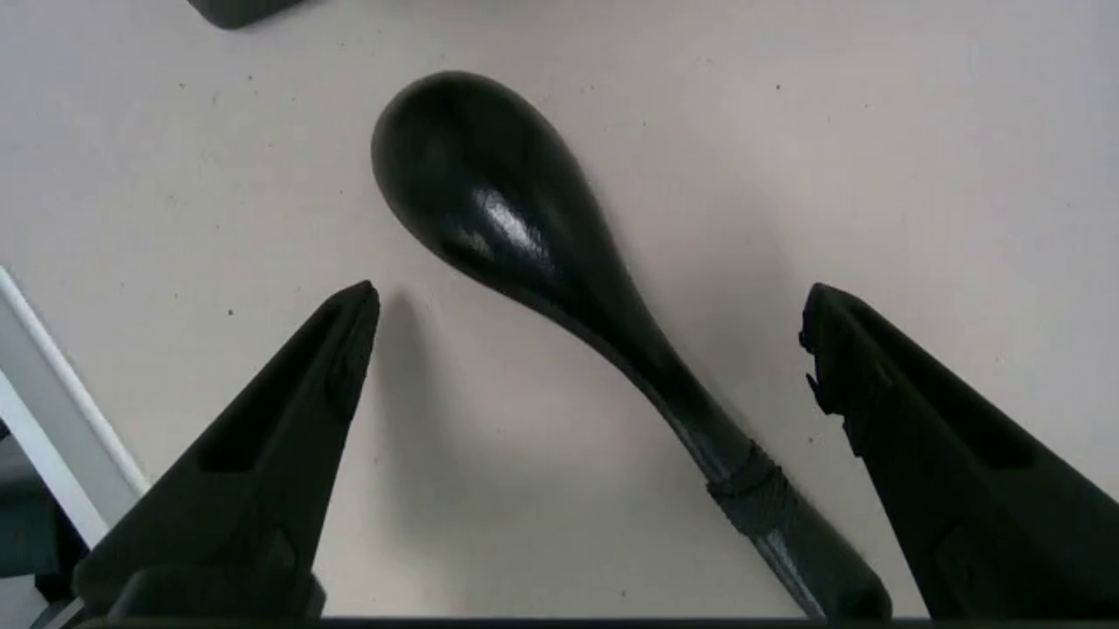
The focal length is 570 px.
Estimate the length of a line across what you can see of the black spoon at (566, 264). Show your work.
Actual span ≈ 15.7 cm
Endpoints: (398, 96), (875, 573)
Span in the image = √((875 − 398)² + (573 − 96)²) = 675 px
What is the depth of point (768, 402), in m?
0.145
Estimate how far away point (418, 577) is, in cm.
13.8
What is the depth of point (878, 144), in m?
0.151
